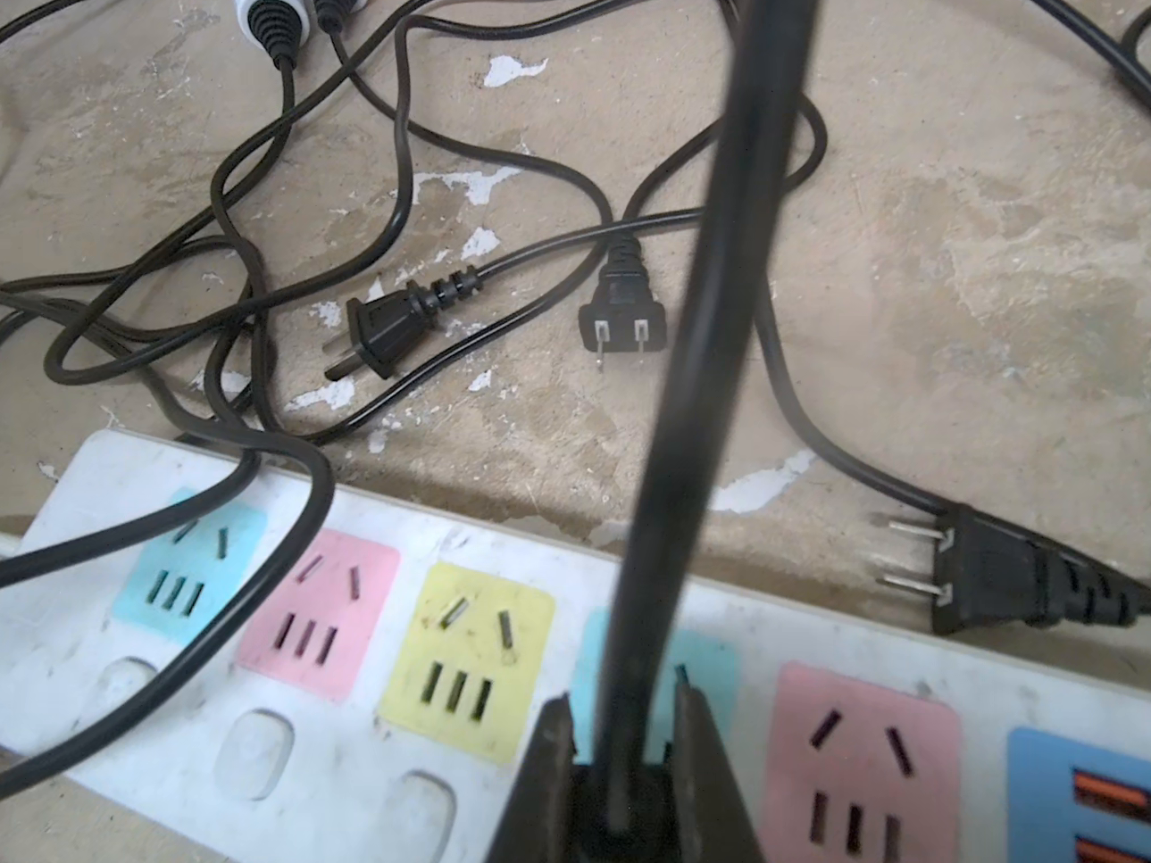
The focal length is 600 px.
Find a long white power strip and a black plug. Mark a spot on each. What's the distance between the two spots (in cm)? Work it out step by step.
Long white power strip: pixel (964, 787), depth ≈ 11.1 cm
Black plug: pixel (625, 315), depth ≈ 18.9 cm
Difference in the image plane ≈ 10.9 cm
Depth difference = 18.9 − 11.1 = 7.8 cm
Distance = √(difference in the image plane² + depth difference²) = √(10.9² + 7.8²) = 13.4 cm
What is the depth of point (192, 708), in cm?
14.3
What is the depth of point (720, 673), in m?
0.13
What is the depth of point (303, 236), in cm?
25.7
